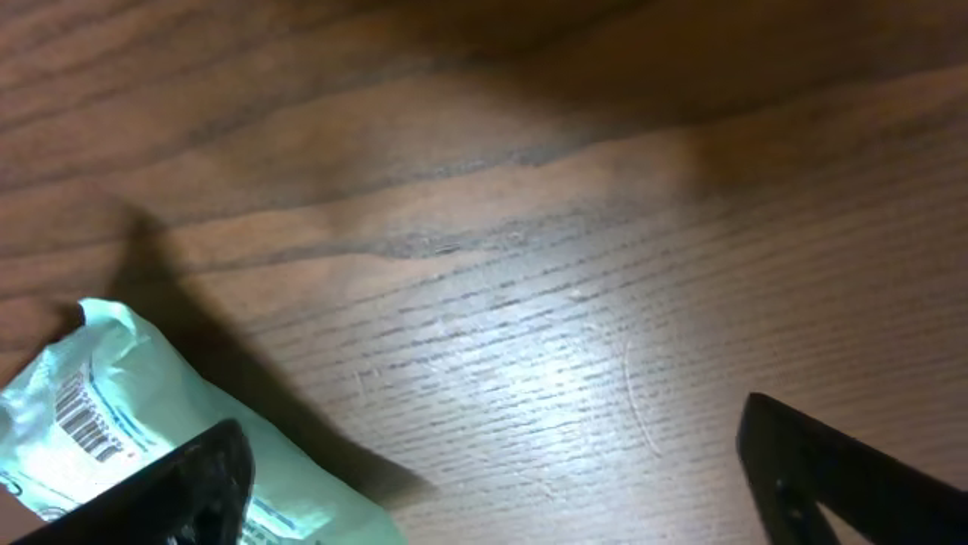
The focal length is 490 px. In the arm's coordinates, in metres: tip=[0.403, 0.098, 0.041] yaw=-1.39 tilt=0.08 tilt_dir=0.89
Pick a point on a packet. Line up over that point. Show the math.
Packet: pixel (91, 417)
Where the gripper would land: (489, 329)
Gap right in the image ≈ -0.098 m
Gap up in the image ≈ -0.011 m
Image right, in the arm's axes = (cos(yaw), sin(yaw)) = (cos(-1.39), sin(-1.39)) = (0.180, -0.984)
Image up, in the arm's axes = (-sin(yaw), cos(yaw)) = (0.984, 0.180)
Move = gap right * image right + gap up * image up = -0.098 * (0.180, -0.984) + (-0.011) * (0.984, 0.180) = (-0.028, 0.094) m
New position = tip + move = (0.403, 0.098) + (-0.028, 0.094) = (0.375, 0.192) m
Distance to move = sqrt((-0.028)^2 + 0.094^2) = 0.098 m
Lined up before the move (within 0.02 m)? 0.098 >= 0.02, so no
